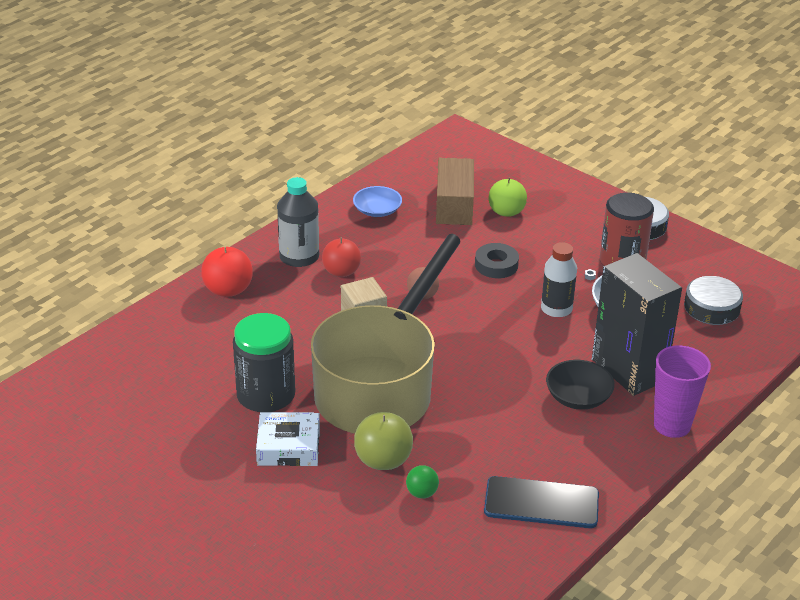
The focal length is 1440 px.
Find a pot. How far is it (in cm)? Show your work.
Location: (377, 356)
Edges: (327, 319), (433, 339)
Span in pixels = √((433 − 327)² + (339 − 319)²) = 108 px
Real span ≈ 15.4 cm
Depth = focal length × real span ÷ span in pixels = 1440 × 15.4 ÷ 108 = 205.3 cm
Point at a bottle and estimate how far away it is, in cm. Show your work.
Location: (559, 281)
Edges: (544, 278), (575, 281)
Span in pixels = √((575 − 544)² + (281 − 278)²) = 31 px
Real span ≈ 4.6 cm
Depth = focal length × real span ÷ span in pixels = 1440 × 4.6 ÷ 31 = 213.7 cm
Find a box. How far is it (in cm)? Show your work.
Location: (634, 321)
Edges: (626, 389), (645, 259)
Span in pixels = √((645 − 626)² + (389 − 259)²) = 131 px
Real span ≈ 18.9 cm
Depth = focal length × real span ÷ span in pixels = 1440 × 18.9 ÷ 131 = 207.8 cm
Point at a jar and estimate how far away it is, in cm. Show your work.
Location: (264, 362)
Edges: (262, 313), (266, 411)
Span in pixels = √((266 − 262)² + (411 − 313)²) = 98 px
Real span ≈ 13.6 cm
Depth = focal length × real span ÷ span in pixels = 1440 × 13.6 ÷ 98 = 199.8 cm
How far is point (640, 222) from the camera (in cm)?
220.6
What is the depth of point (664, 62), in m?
4.08
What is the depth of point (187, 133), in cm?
374.1
